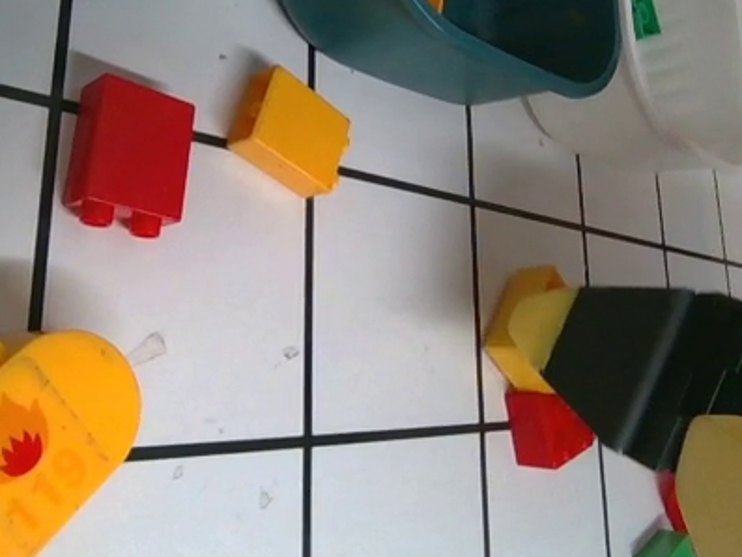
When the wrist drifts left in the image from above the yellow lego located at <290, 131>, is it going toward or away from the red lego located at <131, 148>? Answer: Toward
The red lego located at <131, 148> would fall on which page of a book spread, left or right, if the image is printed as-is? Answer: Left
